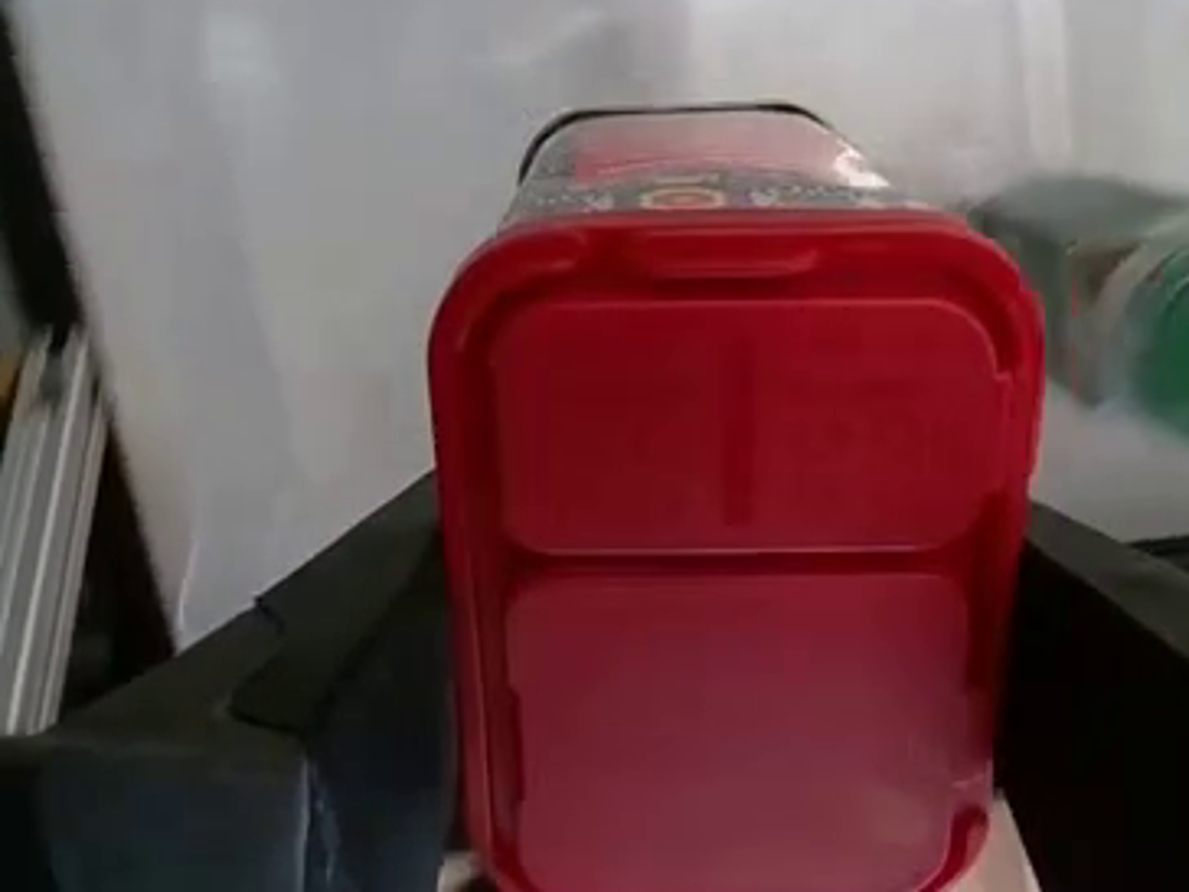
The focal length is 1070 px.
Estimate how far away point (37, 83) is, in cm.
29.5
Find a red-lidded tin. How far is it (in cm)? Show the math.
Location: (736, 351)
Endpoints: (445, 511), (1024, 511)
Span in the image = 1024 - 445 = 579 px
True span ~ 4.4 cm
Distance = focal length * true span / span in the image = 1070 * 4.4 / 579 = 8.1 cm
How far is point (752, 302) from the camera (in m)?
0.07
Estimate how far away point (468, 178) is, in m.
0.30
